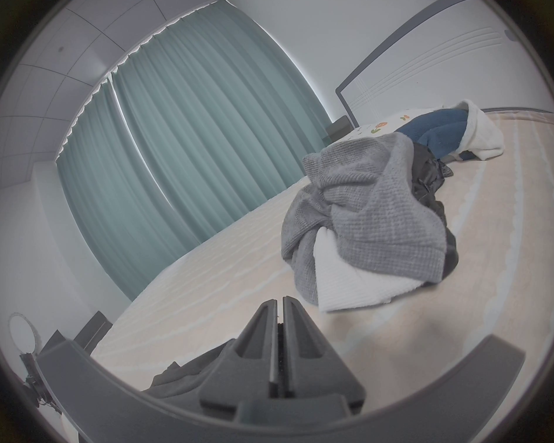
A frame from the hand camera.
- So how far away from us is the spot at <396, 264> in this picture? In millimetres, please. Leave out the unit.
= 83
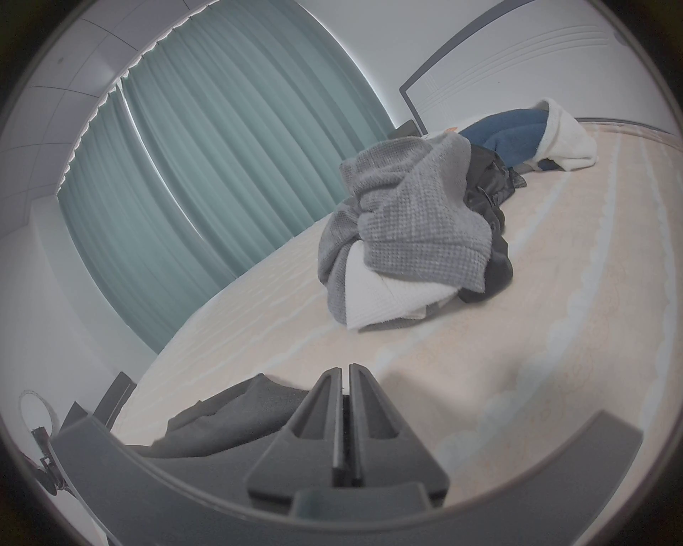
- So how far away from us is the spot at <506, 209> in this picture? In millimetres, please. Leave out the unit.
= 171
